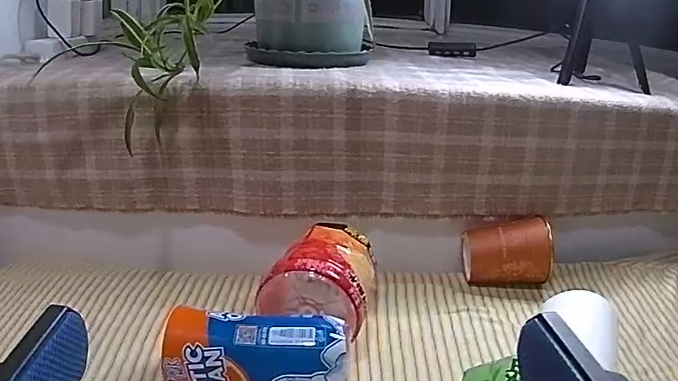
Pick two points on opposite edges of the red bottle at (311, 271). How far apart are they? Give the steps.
True span ≈ 8.1 cm
Opposite edges: (275, 261), (374, 290)
Span in the image = √((374 - 275)² + (290 - 261)²) = 103 px
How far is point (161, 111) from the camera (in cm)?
46.7
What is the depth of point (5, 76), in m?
0.484
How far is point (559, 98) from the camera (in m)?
0.472
